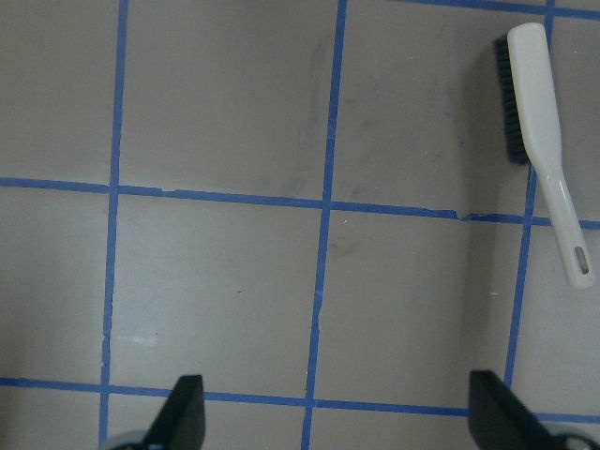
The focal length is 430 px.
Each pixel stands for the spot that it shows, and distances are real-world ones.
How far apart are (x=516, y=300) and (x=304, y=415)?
0.290 m

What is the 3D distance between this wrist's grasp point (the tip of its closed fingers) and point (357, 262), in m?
0.354

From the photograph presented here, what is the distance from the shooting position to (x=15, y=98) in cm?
48.3

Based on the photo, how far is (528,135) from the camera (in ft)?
1.477

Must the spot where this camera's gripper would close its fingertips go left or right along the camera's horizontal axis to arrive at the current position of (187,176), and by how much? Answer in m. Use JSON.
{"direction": "left", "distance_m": 0.147}

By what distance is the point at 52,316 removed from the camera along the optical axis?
1.667 feet

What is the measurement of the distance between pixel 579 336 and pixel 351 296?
0.283 m

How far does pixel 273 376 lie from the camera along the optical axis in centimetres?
52.0

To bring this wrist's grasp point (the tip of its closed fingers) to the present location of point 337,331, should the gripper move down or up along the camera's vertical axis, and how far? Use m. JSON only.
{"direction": "down", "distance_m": 0.070}

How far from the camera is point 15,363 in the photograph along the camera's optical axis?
1.681 feet

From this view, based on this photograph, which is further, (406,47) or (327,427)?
(327,427)

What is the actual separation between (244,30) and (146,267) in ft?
0.959

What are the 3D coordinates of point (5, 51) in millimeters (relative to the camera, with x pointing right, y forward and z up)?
(-334, 477, 190)

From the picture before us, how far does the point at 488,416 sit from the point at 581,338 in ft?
1.602

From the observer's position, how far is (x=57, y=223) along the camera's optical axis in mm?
498

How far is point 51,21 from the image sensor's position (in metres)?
0.476

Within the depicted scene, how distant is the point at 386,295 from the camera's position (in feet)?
1.687

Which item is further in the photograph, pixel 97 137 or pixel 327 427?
pixel 327 427

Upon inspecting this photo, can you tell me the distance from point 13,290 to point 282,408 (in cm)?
34.6

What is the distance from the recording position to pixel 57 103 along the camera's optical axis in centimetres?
48.4

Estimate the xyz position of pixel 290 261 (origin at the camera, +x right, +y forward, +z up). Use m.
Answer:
(-0.018, 0.509, -0.046)

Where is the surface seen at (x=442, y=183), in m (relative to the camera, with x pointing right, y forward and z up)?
(0.158, 0.503, 0.045)

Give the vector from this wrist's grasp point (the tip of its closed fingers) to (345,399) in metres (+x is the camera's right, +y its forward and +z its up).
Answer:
(0.038, 0.365, -0.155)

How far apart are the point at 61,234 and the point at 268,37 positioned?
1.071 ft
